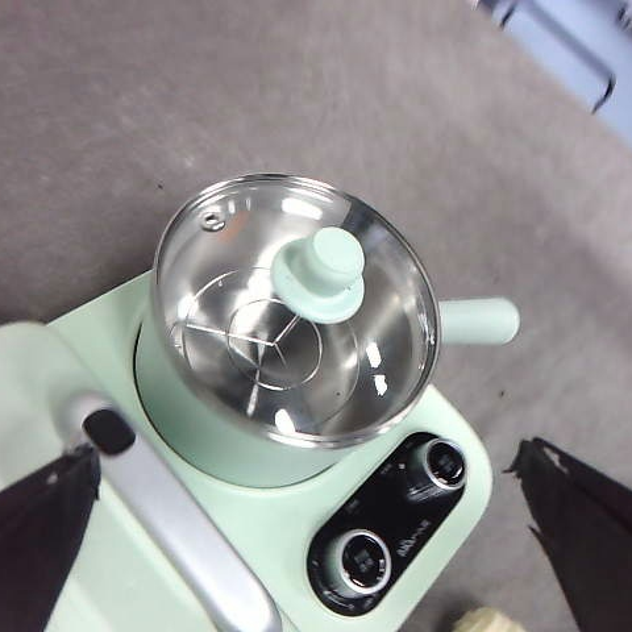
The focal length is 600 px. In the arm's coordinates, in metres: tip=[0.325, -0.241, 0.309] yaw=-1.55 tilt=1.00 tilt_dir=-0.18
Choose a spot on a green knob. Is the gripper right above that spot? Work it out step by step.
Green knob: pixel (320, 273)
Where the gripper would land: (201, 602)
Error right in the picture ≈ 0.033 m
Error up in the picture ≈ 0.129 m
Picture right, in the arm's axes = (cos(yaw), sin(yaw)) = (cos(-1.55), sin(-1.55)) = (0.021, -1.000)
Picture up, in the arm's axes = (-sin(yaw), cos(yaw)) = (1.000, 0.021)
Move = error right · picture right + error up · picture up = 0.033 · (0.021, -1.000) + 0.129 · (1.000, 0.021) = (0.130, -0.030) m
Target = tip + move = (0.325, -0.241) + (0.130, -0.030) = (0.455, -0.271) m
Length of the move = √(0.130² + (-0.030)²) = 0.133 m
Lined up (within 0.02 m)? 0.133 ≥ 0.02, so no
